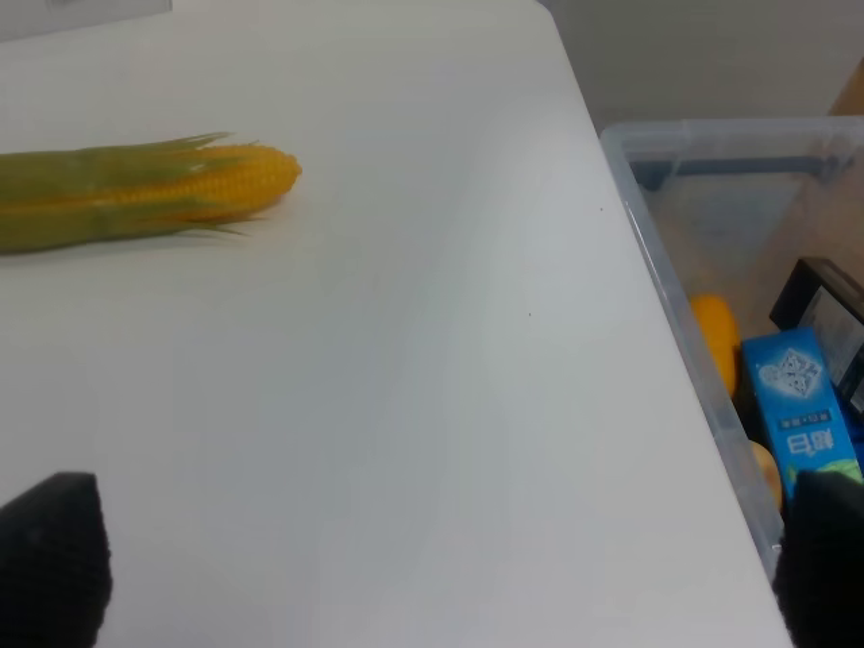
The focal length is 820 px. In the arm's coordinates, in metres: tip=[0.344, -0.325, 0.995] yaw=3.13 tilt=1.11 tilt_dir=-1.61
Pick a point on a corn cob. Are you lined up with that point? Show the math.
Corn cob: pixel (64, 199)
Going straight down, the gripper lands: below the image
Gap right in the image ~ -0.176 m
Gap up in the image ~ 0.287 m
Image right, in the arm's axes = (cos(yaw), sin(yaw)) = (cos(3.13), sin(3.13)) = (-1.000, 0.012)
Image up, in the arm's axes = (-sin(yaw), cos(yaw)) = (-0.012, -1.000)
Move = gap right * image right + gap up * image up = -0.176 * (-1.000, 0.012) + 0.287 * (-0.012, -1.000) = (0.173, -0.289) m
Goal = tip + move = (0.344, -0.325) + (0.173, -0.289) = (0.517, -0.614) m
Length of the move = sqrt(0.173**2 + (-0.289)**2) = 0.337 m
Lined up (within 0.02 m)? 0.337 >= 0.02, so no
